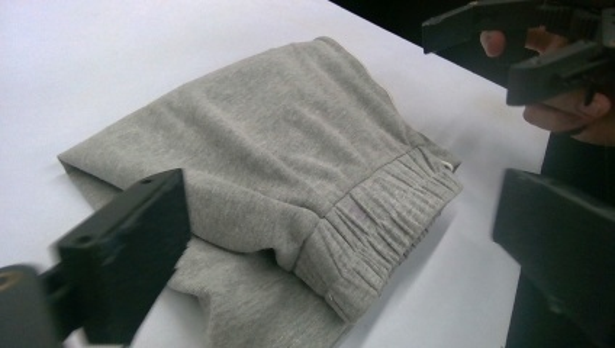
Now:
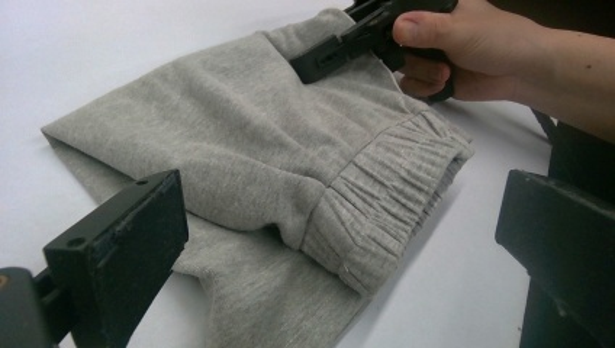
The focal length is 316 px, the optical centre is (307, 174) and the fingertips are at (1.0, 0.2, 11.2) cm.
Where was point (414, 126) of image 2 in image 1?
[410, 162]
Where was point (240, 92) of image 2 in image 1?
[242, 118]
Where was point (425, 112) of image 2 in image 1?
[422, 147]
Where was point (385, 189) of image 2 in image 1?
[374, 225]
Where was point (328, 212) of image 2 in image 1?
[319, 243]
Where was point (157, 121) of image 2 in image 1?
[163, 149]
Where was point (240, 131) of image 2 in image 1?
[240, 161]
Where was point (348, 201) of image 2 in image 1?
[339, 234]
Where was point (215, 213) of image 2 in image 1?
[217, 237]
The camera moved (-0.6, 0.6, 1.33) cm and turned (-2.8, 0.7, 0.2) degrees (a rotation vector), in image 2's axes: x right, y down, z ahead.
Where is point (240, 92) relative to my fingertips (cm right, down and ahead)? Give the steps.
Same point in image 1: (242, 118)
Lens distortion: small, but the parallax is too slight for a reliable depth
Depth by eye ≈ 21.0 cm
Right of the camera = (x − centre x) × depth ÷ focal length = (240 − 307) × 21.0 ÷ 316 = -4.5 cm
Down from the camera = (y − centre y) × depth ÷ focal length = (92 − 174) × 21.0 ÷ 316 = -5.4 cm
Offset = (right, down, depth) − fingertips = (-4.5, -5.4, 21.0) − (1.0, 0.2, 11.2) = (-5.5, -5.6, 9.8) cm
Would closing now pinch that exact spot? no
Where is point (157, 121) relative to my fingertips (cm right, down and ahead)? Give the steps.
Same point in image 1: (163, 149)
Lens distortion: small, but the parallax is too slight for a reliable depth
Depth by eye ≈ 18.6 cm
Right of the camera = (x − centre x) × depth ÷ focal length = (157 − 307) × 18.6 ÷ 316 = -8.8 cm
Down from the camera = (y − centre y) × depth ÷ focal length = (121 − 174) × 18.6 ÷ 316 = -3.1 cm
Offset = (right, down, depth) − fingertips = (-8.8, -3.1, 18.6) − (1.0, 0.2, 11.2) = (-9.8, -3.3, 7.4) cm
Would closing now pinch that exact spot? no
